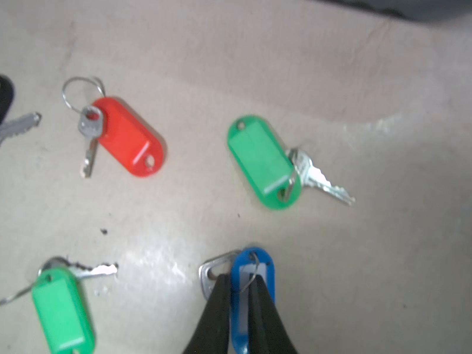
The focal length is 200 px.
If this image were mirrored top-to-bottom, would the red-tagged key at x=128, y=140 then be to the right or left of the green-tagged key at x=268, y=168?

left

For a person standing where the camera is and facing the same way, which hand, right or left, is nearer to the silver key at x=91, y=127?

left

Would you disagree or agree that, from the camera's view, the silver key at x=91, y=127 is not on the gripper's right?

agree

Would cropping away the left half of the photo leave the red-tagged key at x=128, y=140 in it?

no

